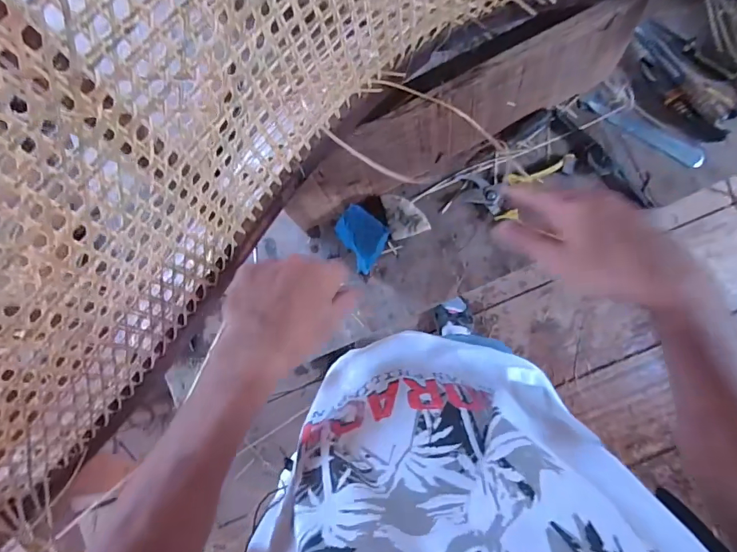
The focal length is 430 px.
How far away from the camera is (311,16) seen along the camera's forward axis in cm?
36.7

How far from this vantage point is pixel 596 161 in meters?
0.627

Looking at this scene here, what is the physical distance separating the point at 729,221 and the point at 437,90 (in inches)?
46.06

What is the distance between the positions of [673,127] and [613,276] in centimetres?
46.1

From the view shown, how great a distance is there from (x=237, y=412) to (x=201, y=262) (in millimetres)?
182

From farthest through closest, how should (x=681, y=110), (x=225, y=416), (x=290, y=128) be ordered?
(x=681, y=110) > (x=290, y=128) > (x=225, y=416)

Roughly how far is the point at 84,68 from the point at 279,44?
0.520ft

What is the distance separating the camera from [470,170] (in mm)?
650

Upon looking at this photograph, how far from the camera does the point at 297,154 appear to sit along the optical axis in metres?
0.476

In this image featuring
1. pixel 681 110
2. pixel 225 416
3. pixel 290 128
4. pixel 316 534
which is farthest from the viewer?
pixel 681 110

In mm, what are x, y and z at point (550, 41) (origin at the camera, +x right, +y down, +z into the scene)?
(224, -290, 527)

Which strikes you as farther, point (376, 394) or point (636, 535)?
point (376, 394)

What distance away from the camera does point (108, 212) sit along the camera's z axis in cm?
32.1

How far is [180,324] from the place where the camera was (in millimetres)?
447

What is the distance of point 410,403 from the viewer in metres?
0.364

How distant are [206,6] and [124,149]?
114 mm

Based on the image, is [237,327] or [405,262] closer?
[237,327]

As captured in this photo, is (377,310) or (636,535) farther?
(377,310)

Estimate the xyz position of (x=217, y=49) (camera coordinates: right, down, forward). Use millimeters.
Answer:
(-113, -170, 320)

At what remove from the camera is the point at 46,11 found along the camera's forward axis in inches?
9.05

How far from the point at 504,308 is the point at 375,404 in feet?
3.397

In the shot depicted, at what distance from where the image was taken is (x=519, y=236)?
1.203 feet

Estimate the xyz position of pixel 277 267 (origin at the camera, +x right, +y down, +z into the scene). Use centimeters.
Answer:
(-7.5, -0.7, 35.5)
